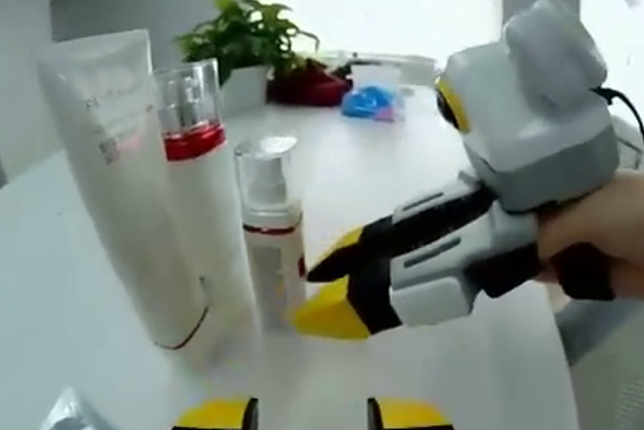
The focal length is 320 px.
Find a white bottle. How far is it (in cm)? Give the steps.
Pixel: (269, 197)
Edge pixels: (245, 235), (301, 230)
Span in the image = √((301 - 245)² + (235 - 230)²) = 56 px
Real span ≈ 2.8 cm
Distance = focal length × real span / span in the image = 320 × 2.8 / 56 = 16.0 cm
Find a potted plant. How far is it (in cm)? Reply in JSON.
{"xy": [249, 36], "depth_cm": 64.3}
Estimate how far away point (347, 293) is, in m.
0.145
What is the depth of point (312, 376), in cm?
18.4
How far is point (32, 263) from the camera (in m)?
0.282
